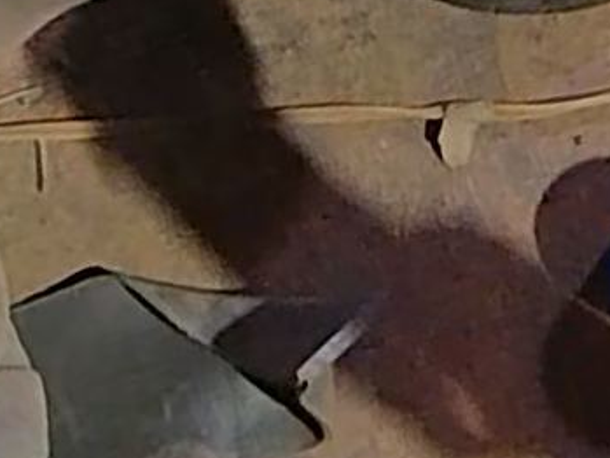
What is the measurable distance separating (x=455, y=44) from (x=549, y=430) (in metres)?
0.212

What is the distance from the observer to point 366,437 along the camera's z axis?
0.506 metres

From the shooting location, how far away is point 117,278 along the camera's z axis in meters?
0.539

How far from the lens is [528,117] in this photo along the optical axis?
1.854 ft

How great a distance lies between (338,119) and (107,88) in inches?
4.87

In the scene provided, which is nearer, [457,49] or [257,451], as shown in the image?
[257,451]

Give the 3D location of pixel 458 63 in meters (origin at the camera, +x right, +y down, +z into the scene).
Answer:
(0.081, -0.087, 0.580)

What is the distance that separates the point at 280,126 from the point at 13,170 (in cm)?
13.6

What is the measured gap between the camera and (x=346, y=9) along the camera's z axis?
59.9cm

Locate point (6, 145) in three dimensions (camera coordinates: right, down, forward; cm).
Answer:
(-15.1, -4.2, 57.8)

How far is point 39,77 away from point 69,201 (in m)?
0.076

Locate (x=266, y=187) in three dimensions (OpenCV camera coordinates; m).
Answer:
(-0.019, -0.020, 0.559)

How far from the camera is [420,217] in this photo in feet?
1.796

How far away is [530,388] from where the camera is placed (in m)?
0.509

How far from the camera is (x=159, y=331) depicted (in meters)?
0.524

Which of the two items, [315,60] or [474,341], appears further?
[315,60]

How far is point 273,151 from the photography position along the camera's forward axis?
56.8 centimetres

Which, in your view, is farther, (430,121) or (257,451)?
(430,121)

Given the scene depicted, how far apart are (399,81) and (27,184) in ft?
0.644

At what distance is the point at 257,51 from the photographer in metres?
0.590

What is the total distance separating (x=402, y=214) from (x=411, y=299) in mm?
46
